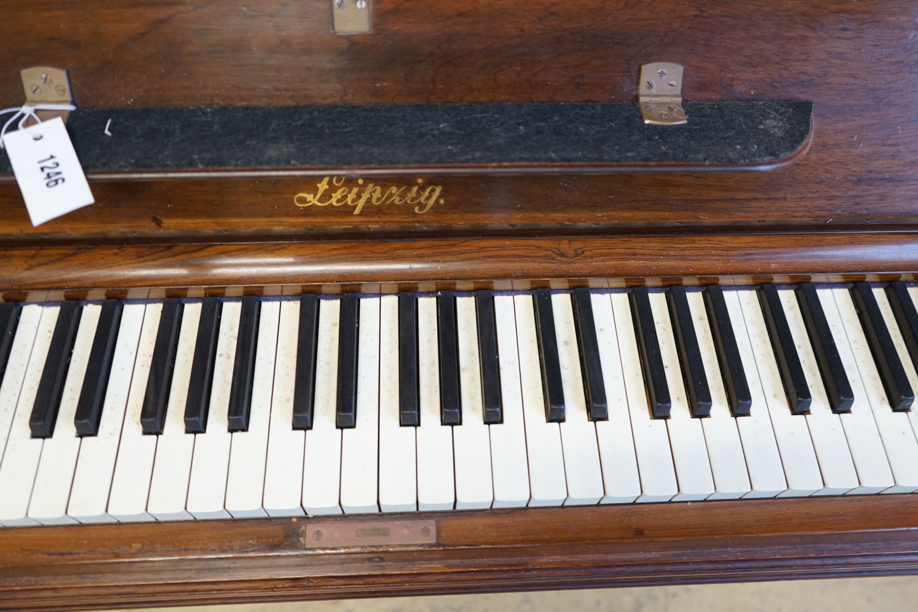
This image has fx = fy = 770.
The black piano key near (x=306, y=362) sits 49.4 cm from the camera.
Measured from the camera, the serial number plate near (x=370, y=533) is 48.3 cm away.
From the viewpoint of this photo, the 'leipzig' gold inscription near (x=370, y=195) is 48.3 cm away.
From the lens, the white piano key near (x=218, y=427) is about 48.4 cm away.
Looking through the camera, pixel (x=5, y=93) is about 45.4 cm away.
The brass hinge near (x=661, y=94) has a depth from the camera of 47.6 cm.
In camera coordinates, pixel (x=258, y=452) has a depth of 47.7 cm.
